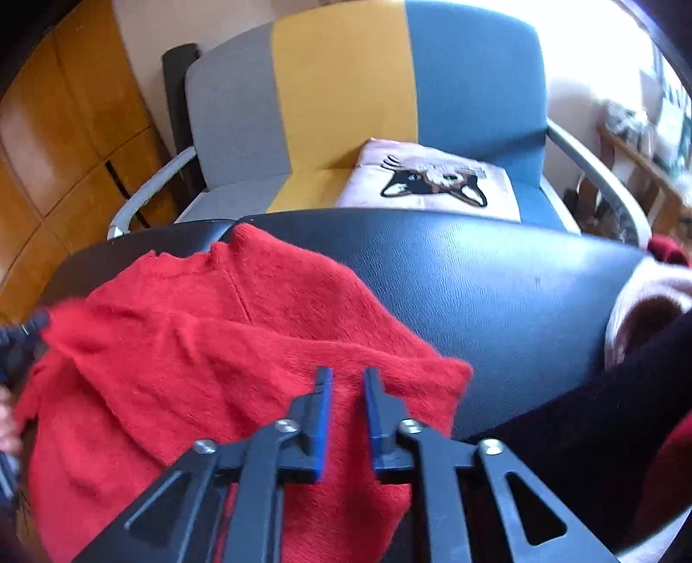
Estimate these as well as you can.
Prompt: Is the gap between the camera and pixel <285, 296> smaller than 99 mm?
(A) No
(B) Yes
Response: A

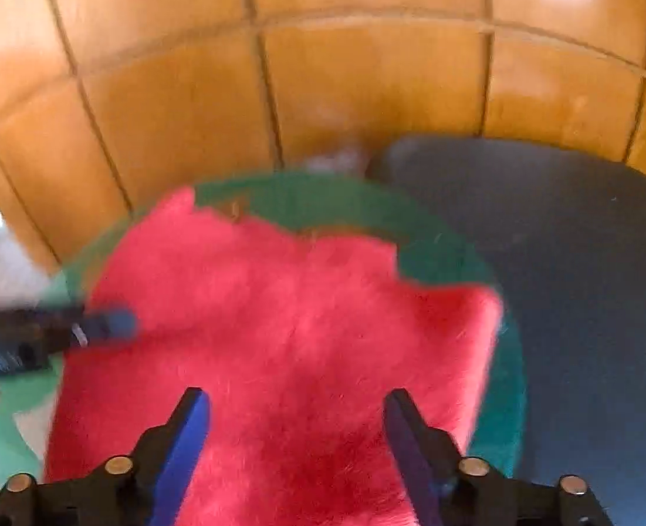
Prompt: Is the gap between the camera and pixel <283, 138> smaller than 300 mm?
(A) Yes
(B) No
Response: B

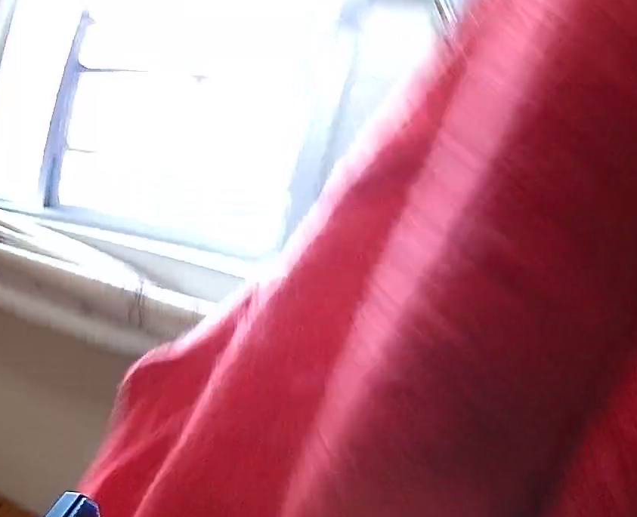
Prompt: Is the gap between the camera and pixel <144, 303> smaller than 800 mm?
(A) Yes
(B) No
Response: B

